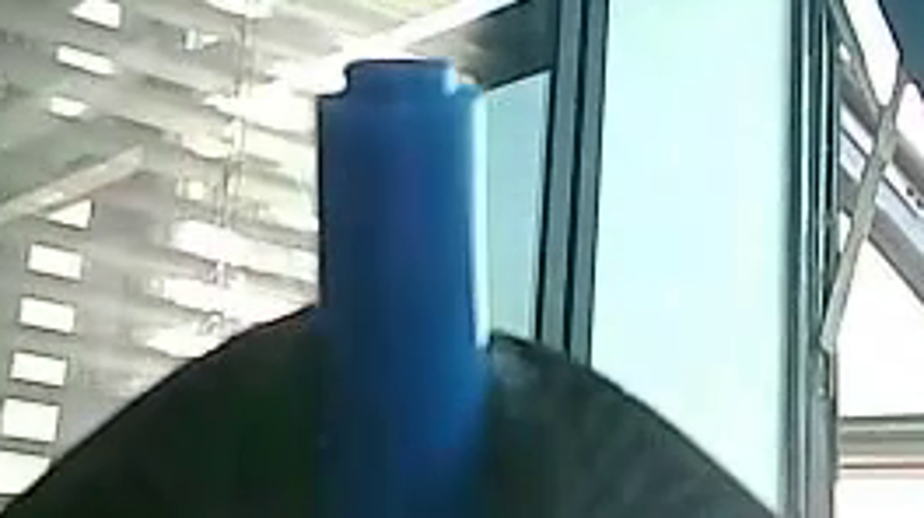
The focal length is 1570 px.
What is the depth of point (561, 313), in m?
0.785
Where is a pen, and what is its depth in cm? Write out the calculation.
Pixel: (400, 341)
Edge pixels: (331, 479), (478, 476)
Size in pixels = √((478 - 331)² + (479 - 476)²) = 147 px
Actual size ≈ 1.1 cm
Distance from the camera = focal length × actual size / size in pixels = 1570 × 1.1 / 147 = 11.7 cm
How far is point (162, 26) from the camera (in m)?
0.741
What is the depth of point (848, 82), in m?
0.952
